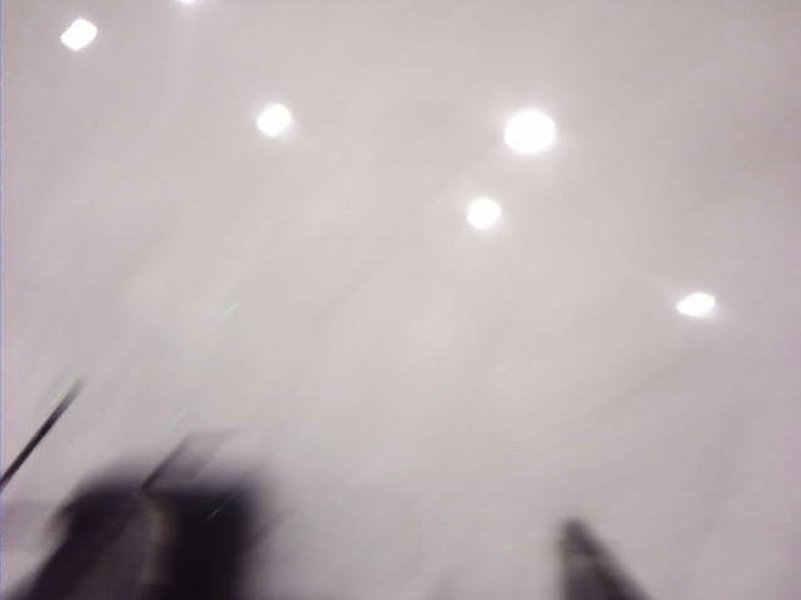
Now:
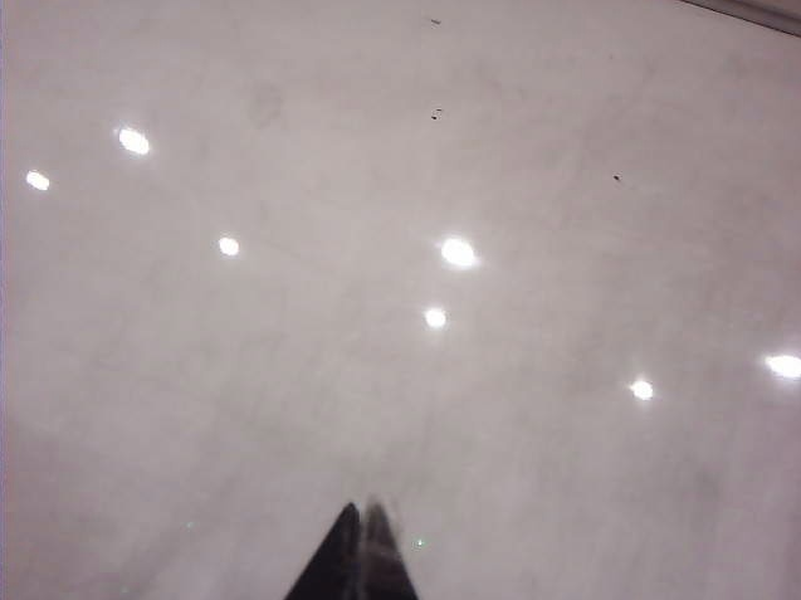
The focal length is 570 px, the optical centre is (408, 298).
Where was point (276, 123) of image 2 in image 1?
out of view
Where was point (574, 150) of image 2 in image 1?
out of view
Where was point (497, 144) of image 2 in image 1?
out of view
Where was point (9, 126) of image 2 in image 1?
out of view
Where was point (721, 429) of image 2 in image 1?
out of view
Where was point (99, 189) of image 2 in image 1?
out of view
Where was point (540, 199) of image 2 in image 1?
out of view
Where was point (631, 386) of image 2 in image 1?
out of view
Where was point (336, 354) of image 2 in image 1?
out of view
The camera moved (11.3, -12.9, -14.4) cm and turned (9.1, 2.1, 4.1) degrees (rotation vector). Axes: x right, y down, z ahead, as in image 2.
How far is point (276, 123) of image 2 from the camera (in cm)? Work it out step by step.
In image 1: out of view, so can't triangulate
Depth ≈ 39.9 cm
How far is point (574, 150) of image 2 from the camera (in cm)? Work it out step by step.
In image 1: out of view, so can't triangulate
Depth ≈ 39.7 cm
